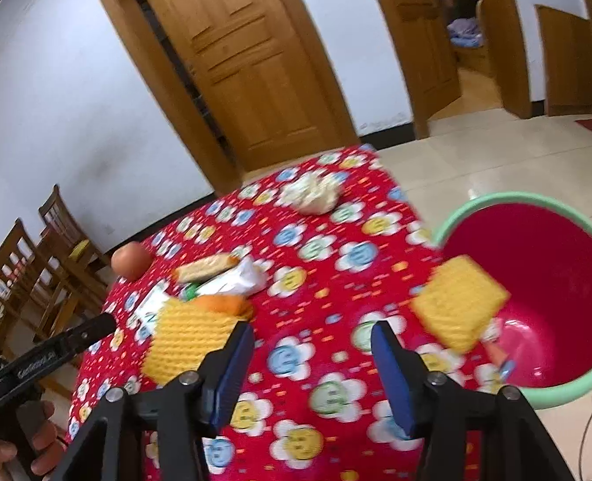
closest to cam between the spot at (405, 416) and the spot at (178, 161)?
The spot at (405, 416).

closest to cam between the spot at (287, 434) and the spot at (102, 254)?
The spot at (287, 434).

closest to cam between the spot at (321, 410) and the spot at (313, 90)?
The spot at (321, 410).

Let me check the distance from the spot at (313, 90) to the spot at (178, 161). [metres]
0.95 m.

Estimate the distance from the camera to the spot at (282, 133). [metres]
1.74 m.

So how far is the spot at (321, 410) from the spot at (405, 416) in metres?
0.12 m.

